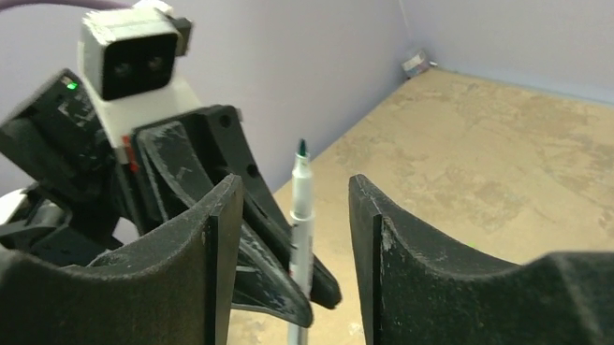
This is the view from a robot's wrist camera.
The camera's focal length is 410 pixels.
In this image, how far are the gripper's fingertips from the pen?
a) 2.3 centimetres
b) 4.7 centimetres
b
